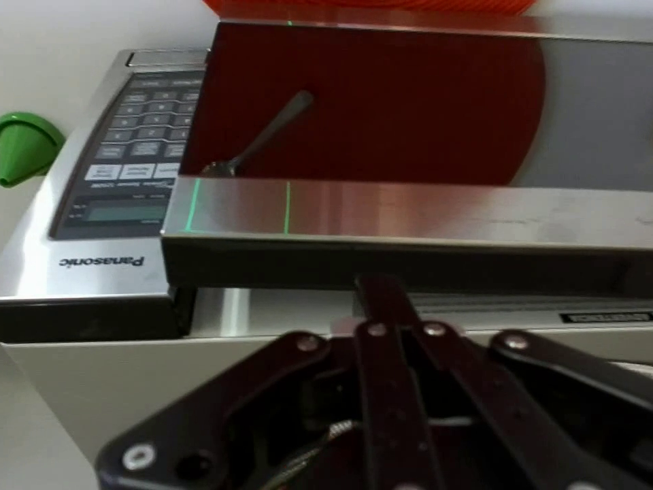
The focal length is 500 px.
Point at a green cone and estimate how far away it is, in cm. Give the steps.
Position in the image: (24, 150)
Endpoints: (23, 111), (34, 176)
Size in pixels = √((34 - 23)² + (176 - 111)²) = 66 px
True size ≈ 6.4 cm
Distance from the camera = focal length · true size / size in pixels = 500 · 6.4 / 66 = 48.5 cm
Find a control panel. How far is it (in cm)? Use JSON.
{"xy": [140, 129], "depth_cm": 32.5}
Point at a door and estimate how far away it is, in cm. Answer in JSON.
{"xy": [443, 212], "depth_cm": 21.5}
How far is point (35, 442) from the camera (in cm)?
67.6
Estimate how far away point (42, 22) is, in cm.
42.7
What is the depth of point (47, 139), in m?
0.491
